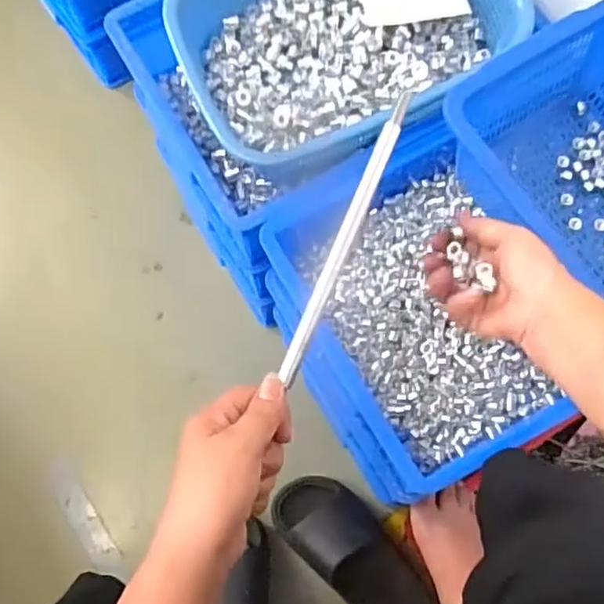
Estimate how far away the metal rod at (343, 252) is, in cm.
38.9
